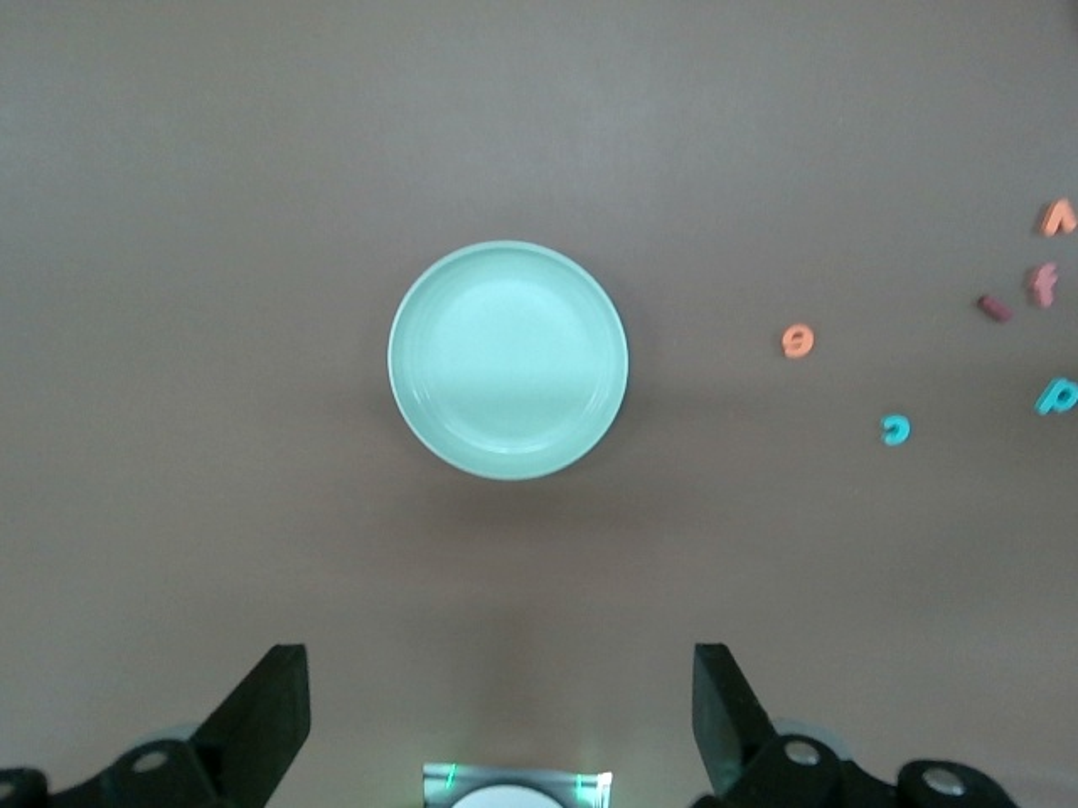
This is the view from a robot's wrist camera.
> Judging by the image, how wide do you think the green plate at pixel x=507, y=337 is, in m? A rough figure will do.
0.20 m
